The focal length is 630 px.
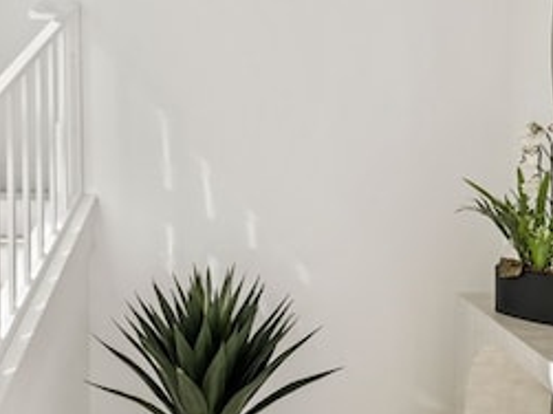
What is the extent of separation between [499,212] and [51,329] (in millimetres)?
1464

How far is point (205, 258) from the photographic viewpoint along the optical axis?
7.98 feet

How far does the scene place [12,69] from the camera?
1955mm

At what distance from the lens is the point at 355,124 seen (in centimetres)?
238

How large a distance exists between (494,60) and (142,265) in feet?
5.13

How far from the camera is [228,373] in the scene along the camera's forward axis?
205 cm

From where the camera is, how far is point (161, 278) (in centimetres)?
244

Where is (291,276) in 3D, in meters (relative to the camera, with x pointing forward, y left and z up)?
(2.41, -0.07, -0.26)

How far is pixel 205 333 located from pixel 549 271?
1.06 m

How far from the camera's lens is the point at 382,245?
2394 millimetres

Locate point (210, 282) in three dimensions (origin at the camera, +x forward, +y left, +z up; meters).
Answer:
(2.28, 0.23, -0.27)

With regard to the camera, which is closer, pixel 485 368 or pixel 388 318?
pixel 485 368

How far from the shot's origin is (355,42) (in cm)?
236

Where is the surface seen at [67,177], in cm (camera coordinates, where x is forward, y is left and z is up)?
(229, 74, 11)

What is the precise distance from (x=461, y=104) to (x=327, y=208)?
0.65 metres

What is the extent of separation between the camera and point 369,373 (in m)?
2.41

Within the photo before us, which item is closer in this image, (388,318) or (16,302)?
(16,302)

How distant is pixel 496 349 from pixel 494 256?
654mm

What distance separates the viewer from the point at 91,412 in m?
2.46

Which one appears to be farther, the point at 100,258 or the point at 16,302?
the point at 100,258

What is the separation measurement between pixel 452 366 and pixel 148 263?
1.23 metres
